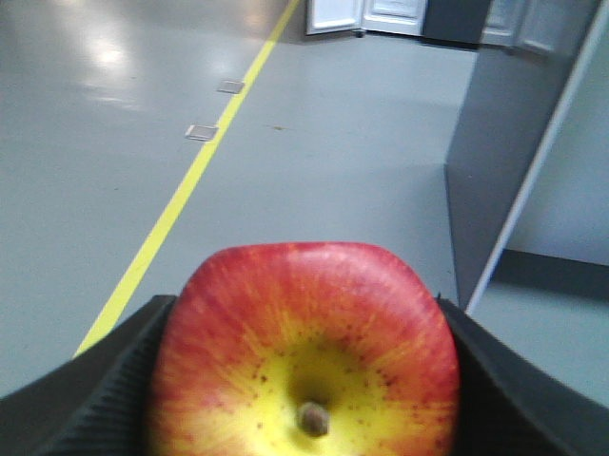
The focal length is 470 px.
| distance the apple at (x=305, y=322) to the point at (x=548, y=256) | 1.71 m |
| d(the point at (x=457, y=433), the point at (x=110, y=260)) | 1.55 m |
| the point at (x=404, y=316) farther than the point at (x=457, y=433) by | 0.03 m |
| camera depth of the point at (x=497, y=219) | 1.21 m |
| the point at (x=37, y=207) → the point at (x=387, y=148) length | 1.37 m |
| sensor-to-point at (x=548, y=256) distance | 1.59 m |
